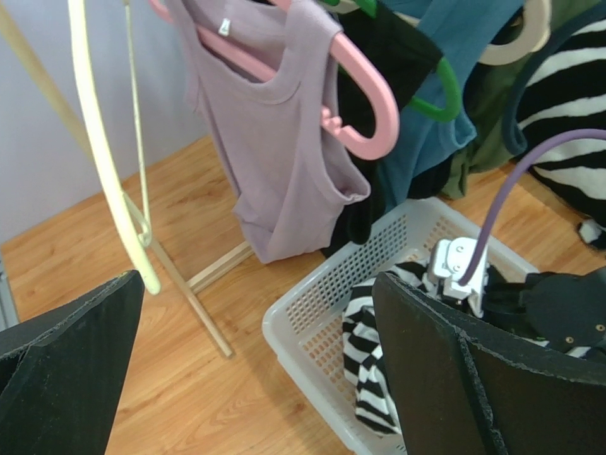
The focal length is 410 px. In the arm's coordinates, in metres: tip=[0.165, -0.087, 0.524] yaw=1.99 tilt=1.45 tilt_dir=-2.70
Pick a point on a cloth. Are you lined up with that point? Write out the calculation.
Cloth: pixel (294, 175)
Going straight down, the gripper lands at: (309, 443)
Gap right in the image ≈ 0.007 m (measured parallel to the ground, though from here the point appears left of the landing spot)
Gap up in the image ≈ 0.230 m
Image right, in the arm's axes = (cos(yaw), sin(yaw)) = (cos(1.99), sin(1.99)) = (-0.407, 0.913)
Image up, in the arm's axes = (-sin(yaw), cos(yaw)) = (-0.913, -0.407)
Move = gap right × image right + gap up × image up = 0.007 × (-0.407, 0.913) + 0.230 × (-0.913, -0.407) = (-0.213, -0.087) m
Goal = tip + move = (0.165, -0.087) + (-0.213, -0.087) = (-0.048, -0.174) m
Distance to move = √((-0.213)² + (-0.087)²) = 0.230 m
Lined up (within 0.02 m)? 0.230 ≥ 0.02, so no
